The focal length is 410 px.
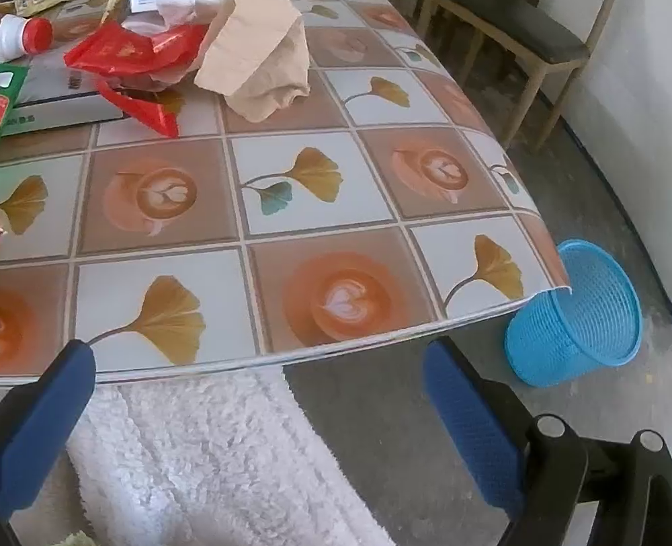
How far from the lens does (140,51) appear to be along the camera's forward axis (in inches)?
10.02

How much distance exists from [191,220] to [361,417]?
1.817ft

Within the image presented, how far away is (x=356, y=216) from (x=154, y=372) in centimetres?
15.3

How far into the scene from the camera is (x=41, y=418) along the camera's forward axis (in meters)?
0.069

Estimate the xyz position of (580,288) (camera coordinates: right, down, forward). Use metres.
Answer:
(0.524, 0.045, 0.769)

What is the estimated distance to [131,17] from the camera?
310mm

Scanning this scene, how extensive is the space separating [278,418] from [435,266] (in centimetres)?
13.0

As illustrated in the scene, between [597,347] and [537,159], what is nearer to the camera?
[597,347]

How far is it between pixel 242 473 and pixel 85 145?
248mm

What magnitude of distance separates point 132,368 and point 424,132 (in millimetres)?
280

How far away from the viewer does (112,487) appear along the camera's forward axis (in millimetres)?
170

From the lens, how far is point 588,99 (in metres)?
1.215

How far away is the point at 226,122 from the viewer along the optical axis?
29.2 centimetres

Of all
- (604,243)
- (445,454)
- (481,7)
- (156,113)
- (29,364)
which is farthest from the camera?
(604,243)

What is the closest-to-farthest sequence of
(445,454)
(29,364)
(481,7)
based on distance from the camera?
1. (29,364)
2. (445,454)
3. (481,7)

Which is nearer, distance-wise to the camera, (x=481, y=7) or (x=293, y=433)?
(x=293, y=433)

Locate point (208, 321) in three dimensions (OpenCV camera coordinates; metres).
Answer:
(-0.064, 0.025, 0.203)

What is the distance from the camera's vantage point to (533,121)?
133.1 centimetres

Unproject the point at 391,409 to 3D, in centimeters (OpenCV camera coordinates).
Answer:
(10.5, 24.2, 70.9)

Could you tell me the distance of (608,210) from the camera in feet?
3.771

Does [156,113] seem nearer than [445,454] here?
Yes

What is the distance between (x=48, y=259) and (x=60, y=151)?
10.1 cm

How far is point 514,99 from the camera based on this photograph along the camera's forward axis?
1385mm
